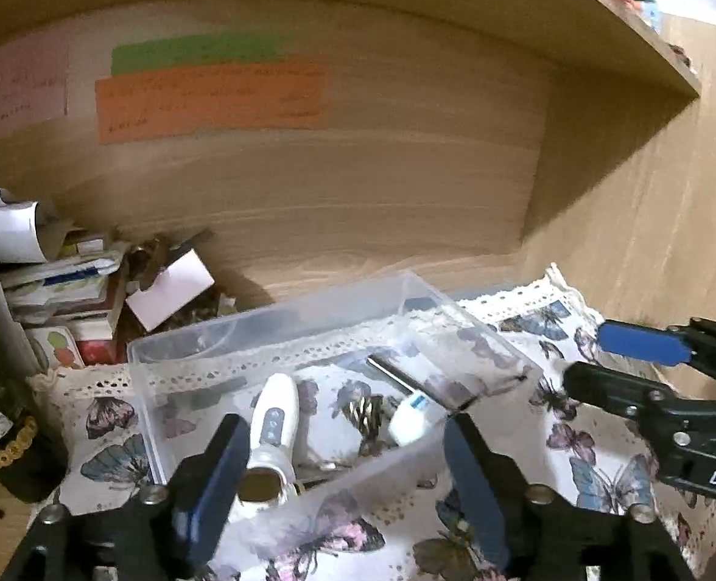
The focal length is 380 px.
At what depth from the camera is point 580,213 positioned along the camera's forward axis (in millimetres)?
414

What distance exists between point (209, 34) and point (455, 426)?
33.7 cm

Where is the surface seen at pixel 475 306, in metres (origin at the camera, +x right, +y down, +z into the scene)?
(0.142, 0.018, 0.437)

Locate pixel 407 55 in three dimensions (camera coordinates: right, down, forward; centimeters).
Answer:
(5.2, -24.3, 32.7)

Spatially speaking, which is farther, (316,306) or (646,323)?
(646,323)

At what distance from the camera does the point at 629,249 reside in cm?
35.4

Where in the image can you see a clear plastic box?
[202,345]

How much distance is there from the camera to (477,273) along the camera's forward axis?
521mm

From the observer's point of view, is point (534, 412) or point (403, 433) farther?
point (534, 412)

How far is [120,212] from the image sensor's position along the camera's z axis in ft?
0.953

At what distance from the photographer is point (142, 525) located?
0.186 feet

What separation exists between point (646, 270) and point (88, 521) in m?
0.487

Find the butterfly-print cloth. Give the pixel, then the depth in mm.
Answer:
(347,547), 190 mm

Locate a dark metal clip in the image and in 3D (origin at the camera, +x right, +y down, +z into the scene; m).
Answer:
(365, 414), at (0.006, 0.098, 0.286)

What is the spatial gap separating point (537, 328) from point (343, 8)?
418 millimetres

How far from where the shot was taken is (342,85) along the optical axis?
1.059ft

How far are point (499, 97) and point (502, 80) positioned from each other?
23 mm

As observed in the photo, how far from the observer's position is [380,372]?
1.115ft

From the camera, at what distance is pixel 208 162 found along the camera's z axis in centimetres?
30.9

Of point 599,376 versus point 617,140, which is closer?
point 599,376
